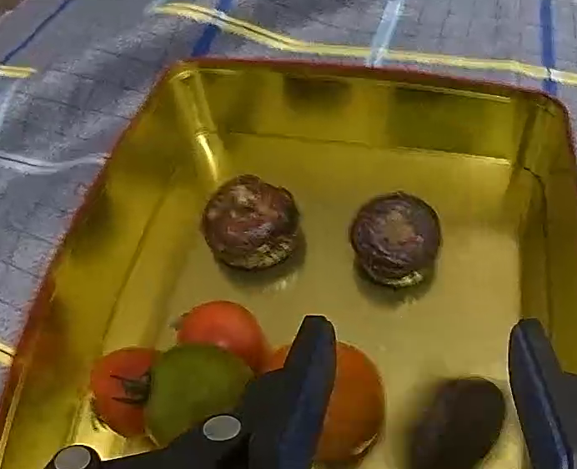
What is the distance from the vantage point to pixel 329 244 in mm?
216

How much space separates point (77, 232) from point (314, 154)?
0.384 ft

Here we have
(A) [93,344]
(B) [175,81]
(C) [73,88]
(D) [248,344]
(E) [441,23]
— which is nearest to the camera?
(D) [248,344]

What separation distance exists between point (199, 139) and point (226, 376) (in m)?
0.143

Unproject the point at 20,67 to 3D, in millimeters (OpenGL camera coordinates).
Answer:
(-209, 116, -334)

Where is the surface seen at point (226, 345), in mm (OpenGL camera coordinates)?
(-22, -36, -168)

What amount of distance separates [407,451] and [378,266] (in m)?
0.069

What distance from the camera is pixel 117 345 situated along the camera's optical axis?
202 millimetres

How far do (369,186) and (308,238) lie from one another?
0.038 metres

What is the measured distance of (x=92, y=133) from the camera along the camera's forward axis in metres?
0.274

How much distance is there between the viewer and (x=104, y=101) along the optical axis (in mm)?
274

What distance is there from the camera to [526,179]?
215 millimetres

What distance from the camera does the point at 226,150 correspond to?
0.251 meters

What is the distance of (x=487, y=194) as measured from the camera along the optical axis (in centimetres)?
21.7

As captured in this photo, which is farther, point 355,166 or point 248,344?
point 355,166

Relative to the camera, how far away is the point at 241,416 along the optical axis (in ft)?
0.286

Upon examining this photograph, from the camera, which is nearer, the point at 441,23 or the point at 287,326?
the point at 287,326
